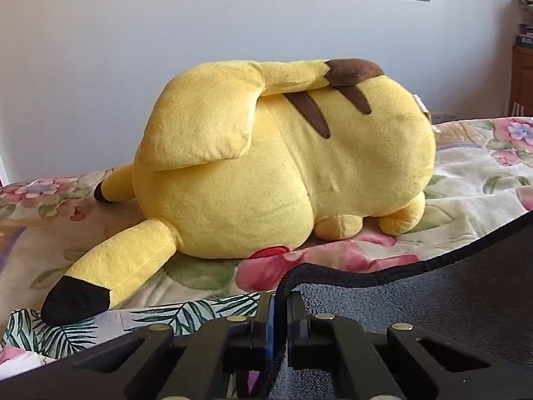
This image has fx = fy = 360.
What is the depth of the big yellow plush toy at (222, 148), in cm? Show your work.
True span ≈ 22.2 cm
Edges: (201, 64), (251, 256)
Span in the image = √((251 - 201)² + (256 - 64)²) = 198 px
Distance from the camera = focal length × true span / span in the image = 360 × 22.2 / 198 = 40.4 cm
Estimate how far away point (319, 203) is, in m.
0.410
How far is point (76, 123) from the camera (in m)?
1.261
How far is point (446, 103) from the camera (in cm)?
143.5
